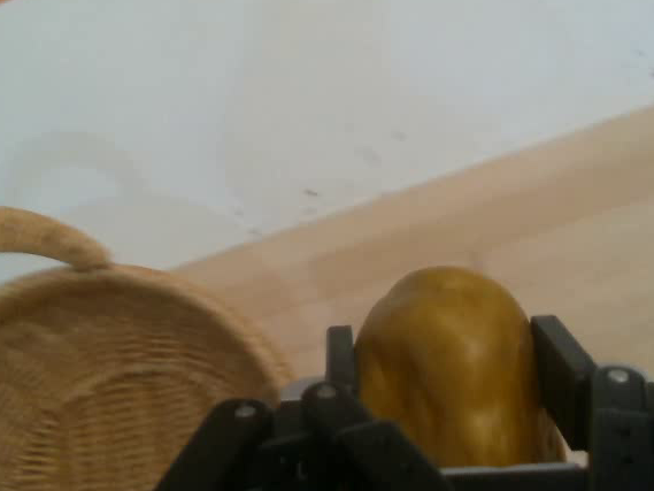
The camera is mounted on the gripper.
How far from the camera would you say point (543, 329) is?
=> Roughly 17.5cm.
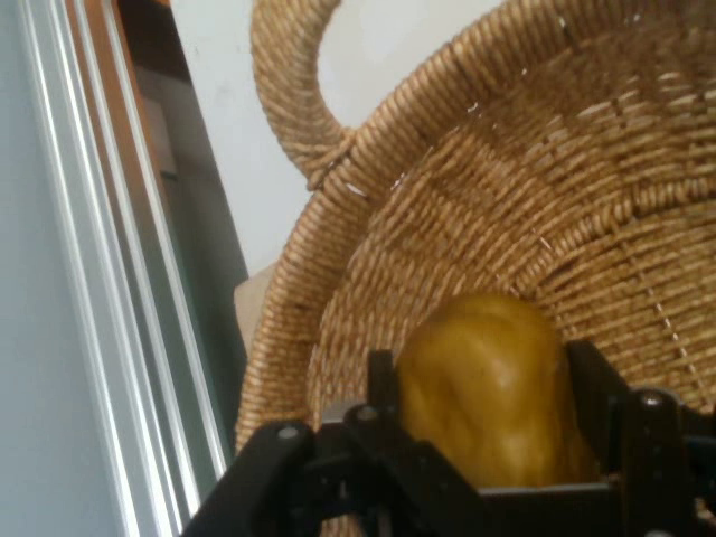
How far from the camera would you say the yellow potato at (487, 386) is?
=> Roughly 16.5cm.
